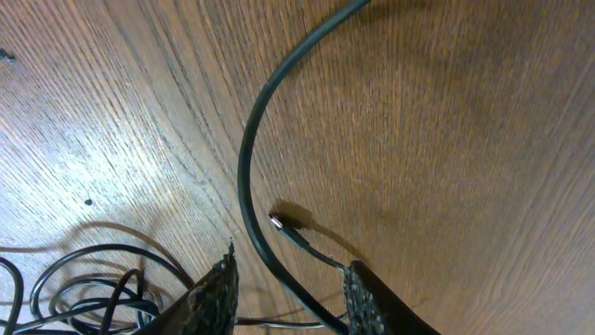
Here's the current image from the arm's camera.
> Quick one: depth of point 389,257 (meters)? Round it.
approx. 0.19 m
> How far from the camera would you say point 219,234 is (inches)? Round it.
approx. 7 in
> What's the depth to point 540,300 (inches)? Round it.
approx. 9 in
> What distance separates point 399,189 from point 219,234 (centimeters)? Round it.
approx. 10 cm
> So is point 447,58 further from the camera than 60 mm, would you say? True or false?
true
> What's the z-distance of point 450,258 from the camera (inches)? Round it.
approx. 8 in
